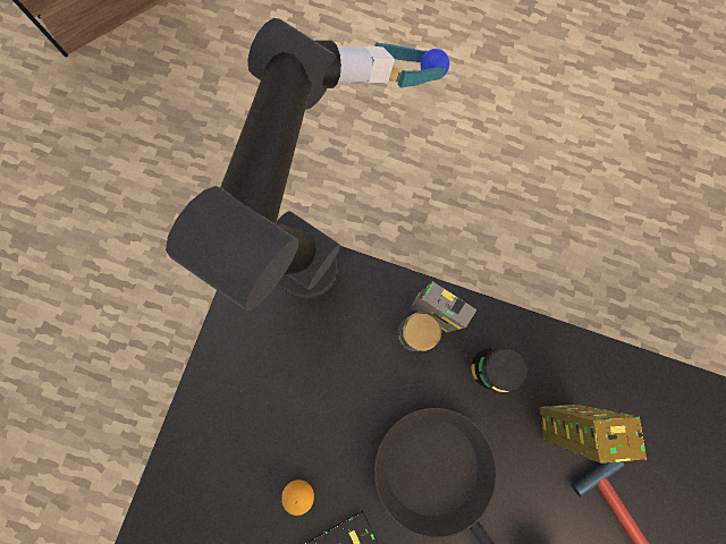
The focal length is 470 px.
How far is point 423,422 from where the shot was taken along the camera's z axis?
3.206 ft

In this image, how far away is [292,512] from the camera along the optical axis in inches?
35.23

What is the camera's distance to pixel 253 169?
0.57m

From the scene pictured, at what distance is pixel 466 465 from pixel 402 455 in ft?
0.44

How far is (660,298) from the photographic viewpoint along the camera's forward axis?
5.788 ft

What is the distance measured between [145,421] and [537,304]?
1438 millimetres

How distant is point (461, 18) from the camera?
6.371 ft

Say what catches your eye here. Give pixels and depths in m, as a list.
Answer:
- can (419, 332): 0.904 m
- jar (499, 368): 0.906 m
- box (593, 432): 0.781 m

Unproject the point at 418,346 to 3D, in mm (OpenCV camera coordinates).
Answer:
(104, 141, 899)

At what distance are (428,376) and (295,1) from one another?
166.3 centimetres

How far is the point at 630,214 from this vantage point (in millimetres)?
1819

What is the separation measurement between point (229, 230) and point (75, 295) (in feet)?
4.85

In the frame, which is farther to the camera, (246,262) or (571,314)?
(571,314)

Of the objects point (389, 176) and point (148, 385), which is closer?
point (148, 385)

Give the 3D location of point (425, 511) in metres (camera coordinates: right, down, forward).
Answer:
(0.126, 0.479, 0.946)

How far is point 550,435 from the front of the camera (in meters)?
0.95

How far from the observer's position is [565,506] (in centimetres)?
96.3
